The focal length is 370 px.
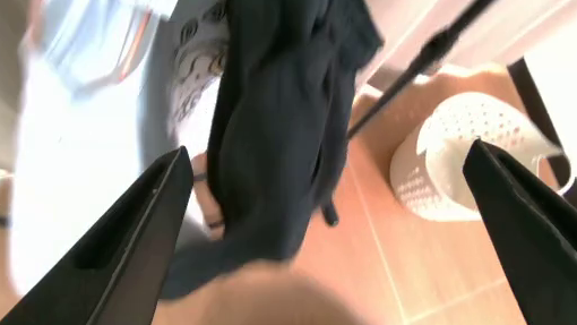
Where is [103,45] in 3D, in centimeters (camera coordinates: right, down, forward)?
(-11.3, -7.1, 23.1)

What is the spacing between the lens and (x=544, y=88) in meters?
1.44

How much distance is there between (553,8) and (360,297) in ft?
3.63

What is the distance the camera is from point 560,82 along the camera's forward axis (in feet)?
4.51

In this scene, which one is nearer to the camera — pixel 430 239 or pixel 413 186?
pixel 413 186

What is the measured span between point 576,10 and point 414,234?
0.92 meters

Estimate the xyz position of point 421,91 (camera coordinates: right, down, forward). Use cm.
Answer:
(53.7, -28.7, 146.7)

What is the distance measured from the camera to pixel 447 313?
124.7cm

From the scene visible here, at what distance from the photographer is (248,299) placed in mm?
1166

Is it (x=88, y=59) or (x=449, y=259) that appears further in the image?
(x=449, y=259)

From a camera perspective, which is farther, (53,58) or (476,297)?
(476,297)

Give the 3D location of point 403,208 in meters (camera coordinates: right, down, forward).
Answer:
(0.420, 0.168, 1.322)

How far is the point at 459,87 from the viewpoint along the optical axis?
1509 millimetres

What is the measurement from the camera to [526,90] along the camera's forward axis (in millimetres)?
1519

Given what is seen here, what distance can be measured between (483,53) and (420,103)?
29.8 centimetres

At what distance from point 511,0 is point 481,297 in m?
0.98

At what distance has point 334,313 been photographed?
1191 millimetres

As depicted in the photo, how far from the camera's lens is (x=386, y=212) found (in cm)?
130.8

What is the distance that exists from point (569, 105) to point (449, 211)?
75.7 cm

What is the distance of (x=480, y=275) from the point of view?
130.2cm

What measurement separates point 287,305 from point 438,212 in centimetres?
56.2

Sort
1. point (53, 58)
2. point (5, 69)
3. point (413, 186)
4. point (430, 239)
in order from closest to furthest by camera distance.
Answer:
point (53, 58) < point (5, 69) < point (413, 186) < point (430, 239)

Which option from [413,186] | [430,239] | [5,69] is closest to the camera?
[5,69]
